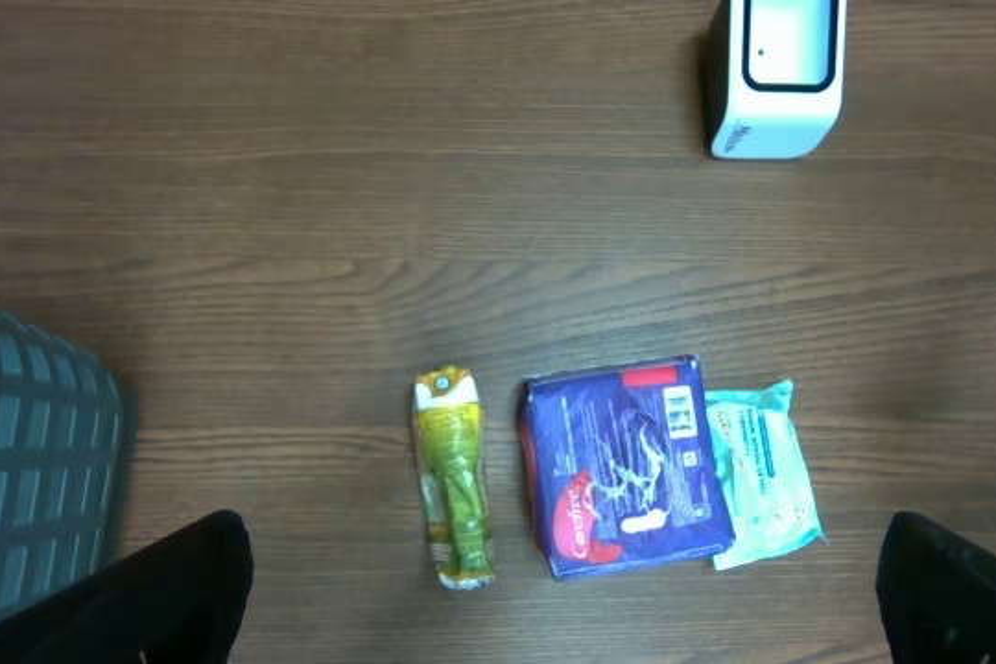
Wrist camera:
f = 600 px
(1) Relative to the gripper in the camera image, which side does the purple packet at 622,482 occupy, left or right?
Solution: right
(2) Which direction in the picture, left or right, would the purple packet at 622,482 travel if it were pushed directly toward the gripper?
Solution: left
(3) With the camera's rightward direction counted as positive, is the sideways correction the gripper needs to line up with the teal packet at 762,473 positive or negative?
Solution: positive
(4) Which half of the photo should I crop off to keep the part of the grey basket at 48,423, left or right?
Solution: right
